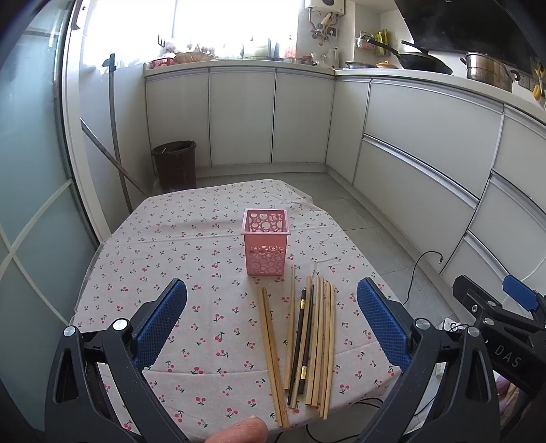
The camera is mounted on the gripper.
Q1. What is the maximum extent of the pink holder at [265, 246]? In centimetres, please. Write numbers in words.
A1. twelve centimetres

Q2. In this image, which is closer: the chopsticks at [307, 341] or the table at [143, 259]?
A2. the chopsticks

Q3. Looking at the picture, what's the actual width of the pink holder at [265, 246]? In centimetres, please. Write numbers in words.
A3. seven centimetres

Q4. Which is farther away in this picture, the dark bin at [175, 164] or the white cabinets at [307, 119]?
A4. the white cabinets

